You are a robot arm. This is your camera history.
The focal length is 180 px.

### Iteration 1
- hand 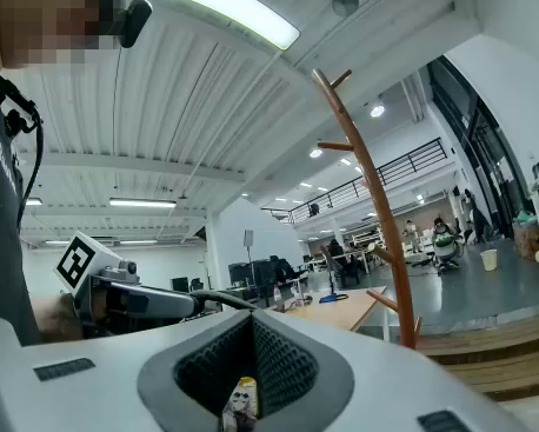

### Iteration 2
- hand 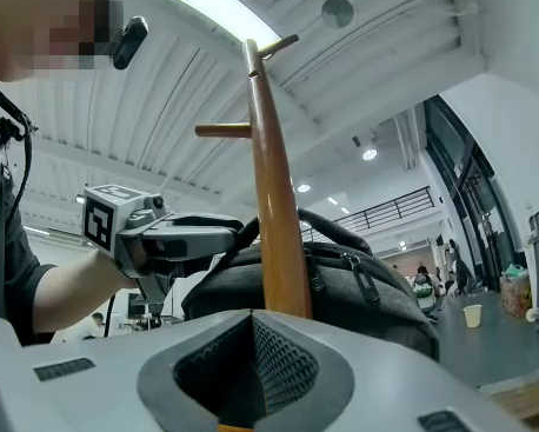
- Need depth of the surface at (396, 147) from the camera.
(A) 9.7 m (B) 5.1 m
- (B) 5.1 m
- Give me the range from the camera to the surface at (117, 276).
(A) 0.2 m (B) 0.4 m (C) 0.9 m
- (A) 0.2 m
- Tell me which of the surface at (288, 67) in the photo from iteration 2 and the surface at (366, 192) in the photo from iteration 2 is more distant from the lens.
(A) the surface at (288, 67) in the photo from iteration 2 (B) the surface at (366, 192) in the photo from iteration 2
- (B) the surface at (366, 192) in the photo from iteration 2
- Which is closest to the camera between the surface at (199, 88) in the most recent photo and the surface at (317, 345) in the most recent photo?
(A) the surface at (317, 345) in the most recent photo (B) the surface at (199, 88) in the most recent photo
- (A) the surface at (317, 345) in the most recent photo
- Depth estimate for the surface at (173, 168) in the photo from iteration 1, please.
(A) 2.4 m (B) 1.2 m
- (A) 2.4 m
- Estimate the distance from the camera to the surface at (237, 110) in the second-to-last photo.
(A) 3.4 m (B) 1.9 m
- (B) 1.9 m
